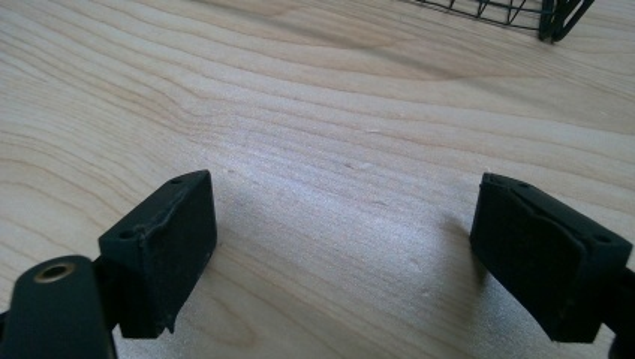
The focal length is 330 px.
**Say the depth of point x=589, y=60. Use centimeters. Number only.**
13.7

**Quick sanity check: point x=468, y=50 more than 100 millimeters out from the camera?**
Yes.

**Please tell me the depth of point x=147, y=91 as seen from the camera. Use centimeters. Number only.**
12.8

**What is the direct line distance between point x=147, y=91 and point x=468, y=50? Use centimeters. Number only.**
13.4

